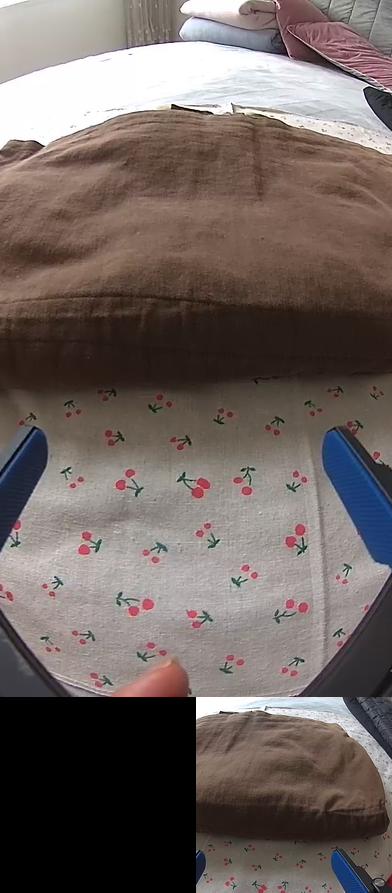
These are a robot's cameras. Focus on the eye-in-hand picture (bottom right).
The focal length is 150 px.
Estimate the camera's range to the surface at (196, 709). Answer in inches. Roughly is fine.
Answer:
24 inches from the camera.
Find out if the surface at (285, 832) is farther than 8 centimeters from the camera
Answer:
yes
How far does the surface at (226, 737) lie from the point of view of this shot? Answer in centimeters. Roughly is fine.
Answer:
That's 26 centimeters.
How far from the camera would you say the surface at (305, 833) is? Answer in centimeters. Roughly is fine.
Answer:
About 18 centimeters.
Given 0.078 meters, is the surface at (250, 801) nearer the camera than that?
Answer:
no
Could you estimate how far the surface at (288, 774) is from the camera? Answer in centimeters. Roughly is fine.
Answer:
That's 21 centimeters.
